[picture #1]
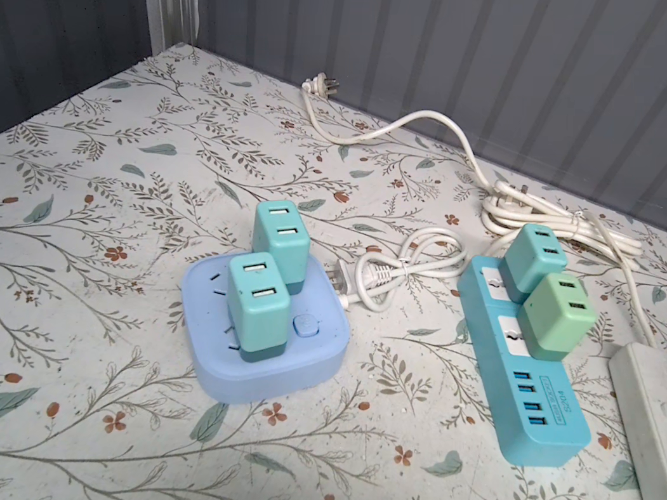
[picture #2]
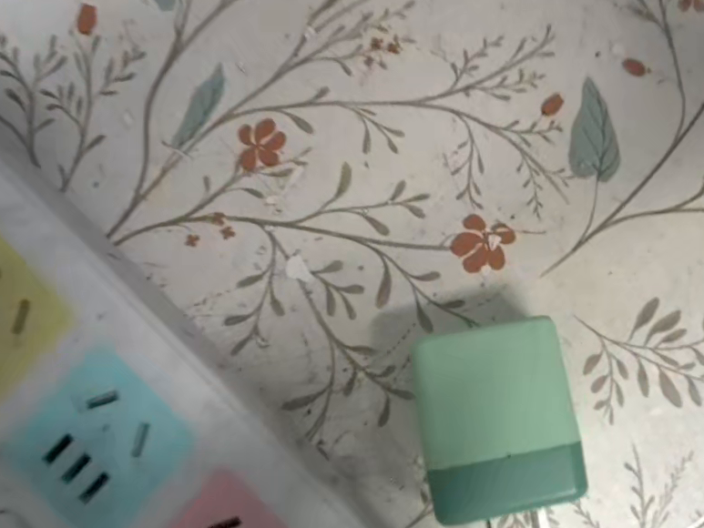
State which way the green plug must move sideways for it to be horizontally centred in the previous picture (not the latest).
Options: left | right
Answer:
left
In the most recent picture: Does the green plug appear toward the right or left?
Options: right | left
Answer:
right
